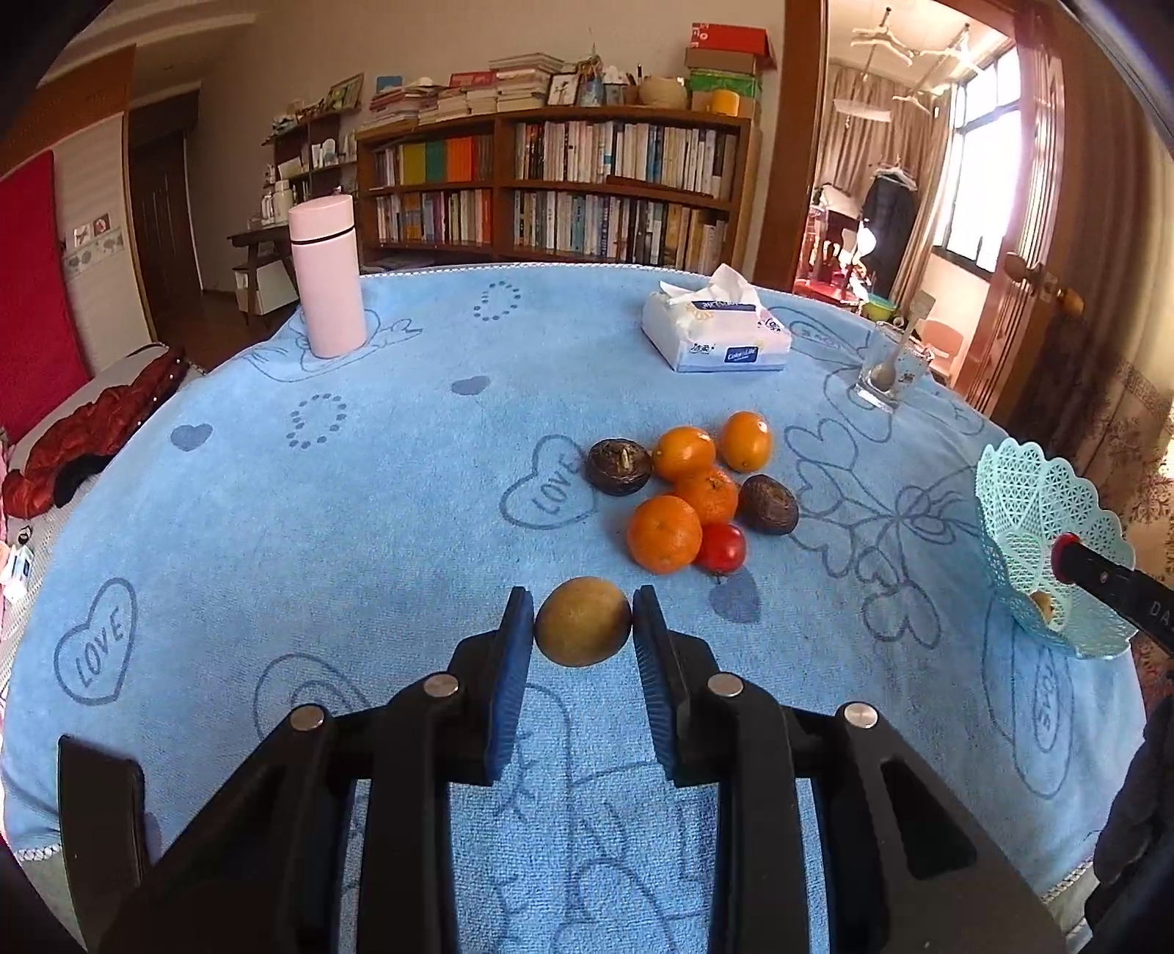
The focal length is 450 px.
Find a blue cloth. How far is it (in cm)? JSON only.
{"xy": [307, 528], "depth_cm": 22.8}
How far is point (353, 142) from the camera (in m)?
1.552
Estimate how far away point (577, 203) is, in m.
1.269
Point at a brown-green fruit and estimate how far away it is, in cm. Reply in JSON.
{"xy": [585, 621], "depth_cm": 11.8}
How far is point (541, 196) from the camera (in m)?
1.302
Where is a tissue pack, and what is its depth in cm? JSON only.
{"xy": [719, 326], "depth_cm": 37.2}
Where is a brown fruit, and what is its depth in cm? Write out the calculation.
Pixel: (617, 461)
Edges: (585, 467), (651, 467)
Size in pixels = 651 - 585 = 66 px
Actual size ≈ 4.0 cm
Depth = focal length * actual size / size in pixels = 450 * 4.0 / 66 = 27.3 cm
